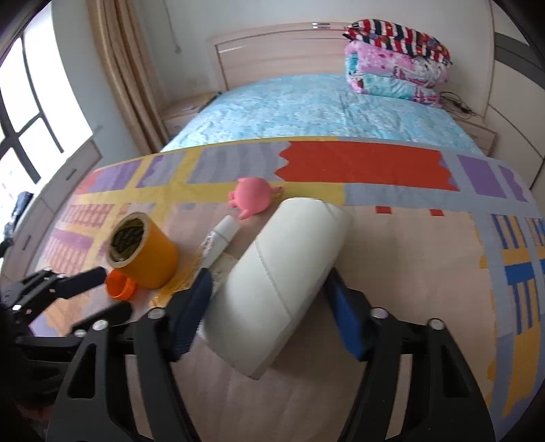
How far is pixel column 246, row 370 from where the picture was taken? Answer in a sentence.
It's about 0.074m away.
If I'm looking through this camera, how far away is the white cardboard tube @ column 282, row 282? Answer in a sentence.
I'd say 0.097m.
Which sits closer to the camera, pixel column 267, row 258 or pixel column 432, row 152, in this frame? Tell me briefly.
Closer: pixel column 267, row 258
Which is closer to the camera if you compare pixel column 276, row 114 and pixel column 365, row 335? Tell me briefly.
pixel column 365, row 335
